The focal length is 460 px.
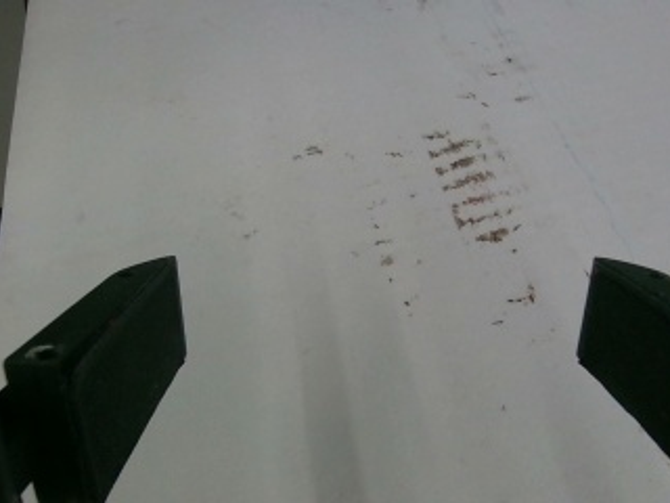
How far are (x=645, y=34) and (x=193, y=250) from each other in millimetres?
306

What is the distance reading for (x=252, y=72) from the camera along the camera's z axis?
273 millimetres

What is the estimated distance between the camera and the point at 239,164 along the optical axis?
243 millimetres

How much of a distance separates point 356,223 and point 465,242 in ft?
0.177

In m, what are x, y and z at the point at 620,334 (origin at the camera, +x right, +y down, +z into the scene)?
(0.055, 0.016, 0.087)

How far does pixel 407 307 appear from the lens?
207mm

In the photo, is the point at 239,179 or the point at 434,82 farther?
the point at 434,82

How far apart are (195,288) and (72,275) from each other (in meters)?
0.060

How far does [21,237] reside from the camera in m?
0.225

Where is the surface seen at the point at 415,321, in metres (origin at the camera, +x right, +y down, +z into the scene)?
(0.036, 0.031, 0.204)

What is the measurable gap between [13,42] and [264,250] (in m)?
1.445

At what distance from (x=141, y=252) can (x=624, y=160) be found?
10.08 inches

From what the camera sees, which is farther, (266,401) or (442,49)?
(442,49)

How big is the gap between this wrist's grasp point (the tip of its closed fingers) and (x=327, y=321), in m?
0.096

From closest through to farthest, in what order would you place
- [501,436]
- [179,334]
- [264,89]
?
[179,334] → [501,436] → [264,89]

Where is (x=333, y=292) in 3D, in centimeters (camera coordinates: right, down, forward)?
(0.0, 1.9, 21.1)

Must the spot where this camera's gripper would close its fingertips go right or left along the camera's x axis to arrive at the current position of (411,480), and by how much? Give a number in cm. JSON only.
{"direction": "right", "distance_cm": 2.0}

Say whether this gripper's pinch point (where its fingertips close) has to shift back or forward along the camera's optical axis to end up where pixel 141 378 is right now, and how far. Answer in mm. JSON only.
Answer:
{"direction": "back", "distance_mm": 34}

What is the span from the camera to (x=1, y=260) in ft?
0.721

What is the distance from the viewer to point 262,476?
0.582 ft

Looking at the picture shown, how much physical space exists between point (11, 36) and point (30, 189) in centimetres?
137.4

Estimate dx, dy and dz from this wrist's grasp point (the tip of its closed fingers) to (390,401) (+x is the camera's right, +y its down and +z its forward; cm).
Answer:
(1.3, 5.6, 7.7)

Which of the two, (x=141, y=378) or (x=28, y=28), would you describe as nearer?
(x=141, y=378)

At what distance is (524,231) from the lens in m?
0.224

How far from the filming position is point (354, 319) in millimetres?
205

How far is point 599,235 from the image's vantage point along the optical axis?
22.2 centimetres

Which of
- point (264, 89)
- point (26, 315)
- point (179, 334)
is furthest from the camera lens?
point (264, 89)
